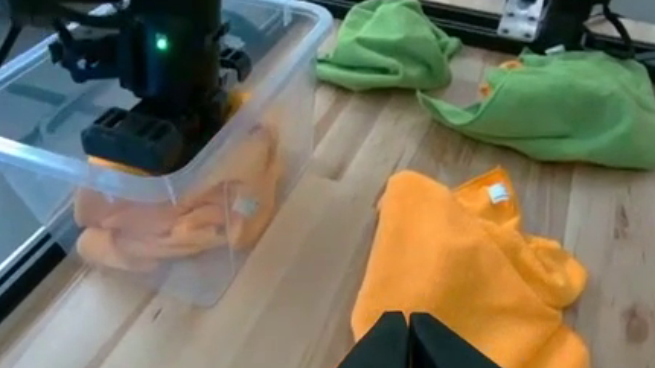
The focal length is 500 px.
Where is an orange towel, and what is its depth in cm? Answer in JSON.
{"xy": [456, 268], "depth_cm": 38.5}
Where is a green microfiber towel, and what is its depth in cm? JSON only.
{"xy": [395, 50], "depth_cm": 58.2}
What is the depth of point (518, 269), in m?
0.394
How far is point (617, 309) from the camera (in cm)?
40.8
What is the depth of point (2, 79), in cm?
33.5
